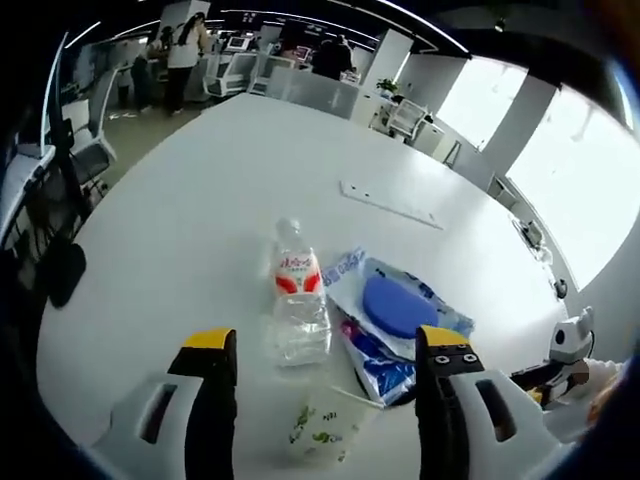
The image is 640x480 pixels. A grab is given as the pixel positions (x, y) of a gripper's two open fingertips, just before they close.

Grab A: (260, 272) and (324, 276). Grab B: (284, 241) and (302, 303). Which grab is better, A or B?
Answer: A

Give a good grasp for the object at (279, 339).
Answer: [[254, 288], [330, 284]]

